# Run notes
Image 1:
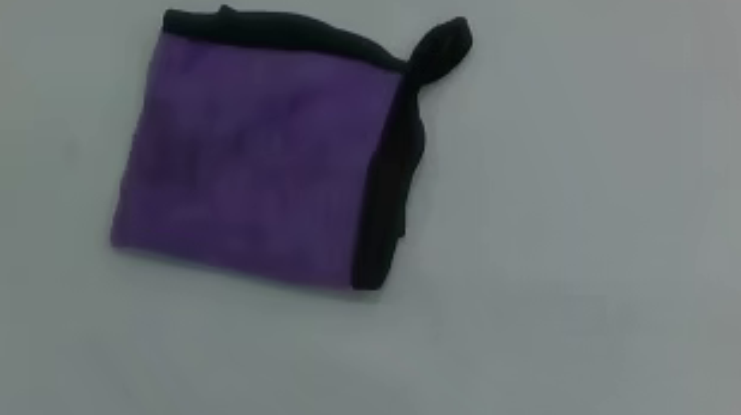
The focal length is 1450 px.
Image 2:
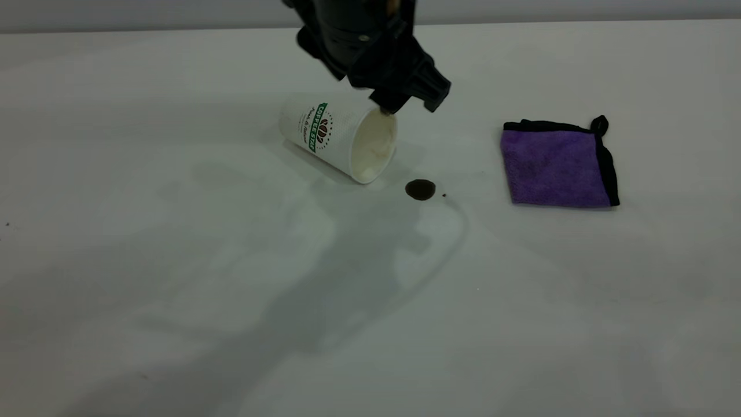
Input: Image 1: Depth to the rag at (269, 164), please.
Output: ~58.0 cm
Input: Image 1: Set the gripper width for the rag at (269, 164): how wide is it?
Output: ~11.7 cm
